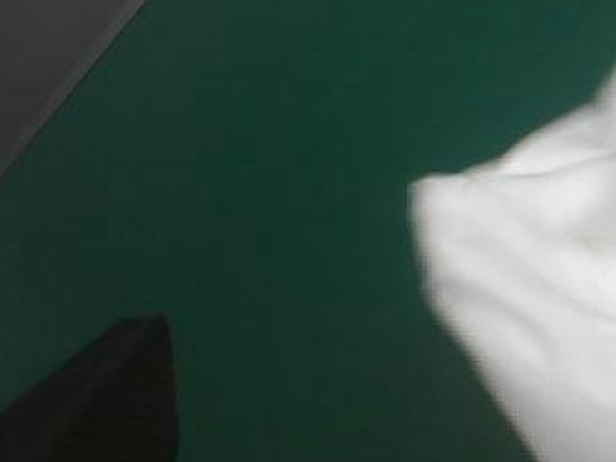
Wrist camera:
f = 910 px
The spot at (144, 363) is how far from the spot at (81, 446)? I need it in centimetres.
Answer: About 1.7 centimetres.
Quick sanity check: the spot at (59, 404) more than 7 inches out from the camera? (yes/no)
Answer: No.
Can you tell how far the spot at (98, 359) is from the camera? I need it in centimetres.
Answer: About 10.9 centimetres.
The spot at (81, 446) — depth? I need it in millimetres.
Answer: About 98 millimetres.
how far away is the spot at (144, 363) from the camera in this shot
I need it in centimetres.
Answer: About 11.4 centimetres.
